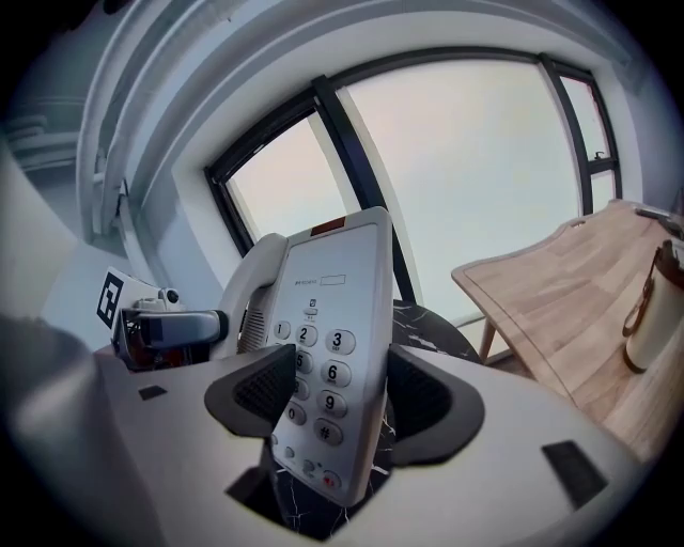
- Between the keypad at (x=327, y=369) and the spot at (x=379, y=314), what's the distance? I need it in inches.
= 1.8
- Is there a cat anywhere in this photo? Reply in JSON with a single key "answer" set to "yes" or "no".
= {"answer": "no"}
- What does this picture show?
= A fisheye view of a gripper holding a white push-button telephone in a room with large windows and a wooden table to the right.
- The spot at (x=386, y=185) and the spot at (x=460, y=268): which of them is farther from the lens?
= spot at (x=386, y=185)
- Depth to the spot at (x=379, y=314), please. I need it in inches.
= 3.4
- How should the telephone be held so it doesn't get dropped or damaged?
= Grip its sides firmly but gently.
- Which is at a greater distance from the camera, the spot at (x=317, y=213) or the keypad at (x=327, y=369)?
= spot at (x=317, y=213)
